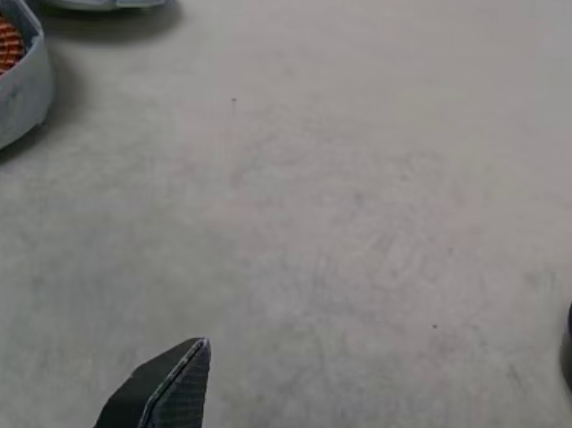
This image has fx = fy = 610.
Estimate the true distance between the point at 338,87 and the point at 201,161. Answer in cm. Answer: roughly 7.3 cm
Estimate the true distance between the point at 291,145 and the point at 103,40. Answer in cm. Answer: roughly 10.2 cm
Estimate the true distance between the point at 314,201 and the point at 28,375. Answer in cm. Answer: roughly 10.2 cm
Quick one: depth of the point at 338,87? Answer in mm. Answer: roughly 257 mm
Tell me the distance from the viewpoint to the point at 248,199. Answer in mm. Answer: roughly 205 mm
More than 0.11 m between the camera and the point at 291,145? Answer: yes
